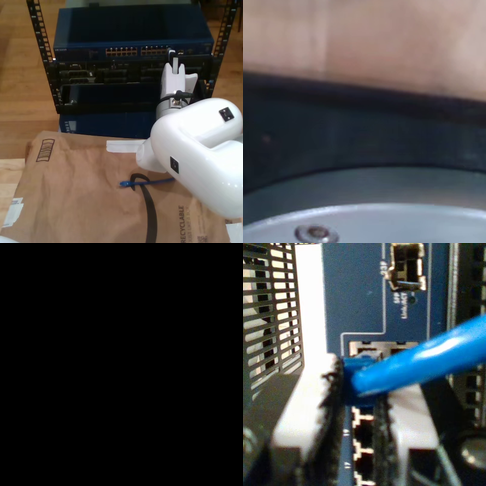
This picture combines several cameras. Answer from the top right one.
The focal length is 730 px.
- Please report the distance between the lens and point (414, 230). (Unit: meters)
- 0.138 m
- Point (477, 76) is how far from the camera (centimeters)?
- 12.8 cm
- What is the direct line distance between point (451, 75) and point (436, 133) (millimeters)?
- 10 mm
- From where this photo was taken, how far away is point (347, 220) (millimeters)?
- 137 mm
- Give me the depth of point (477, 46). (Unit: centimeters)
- 12.2 cm
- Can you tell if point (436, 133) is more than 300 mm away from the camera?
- no
